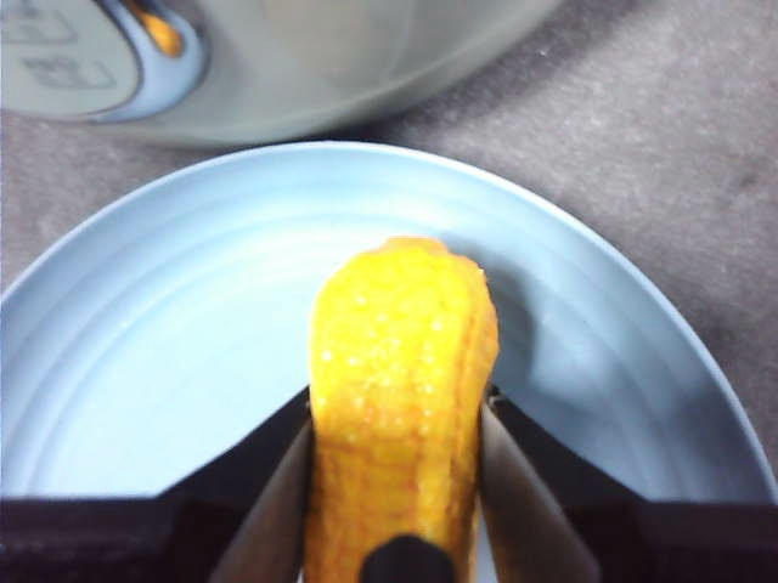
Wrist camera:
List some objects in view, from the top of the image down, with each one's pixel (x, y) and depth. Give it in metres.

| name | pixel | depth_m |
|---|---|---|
| silver metal kettle | [175, 72] | 0.105 |
| light blue plate | [170, 323] | 0.152 |

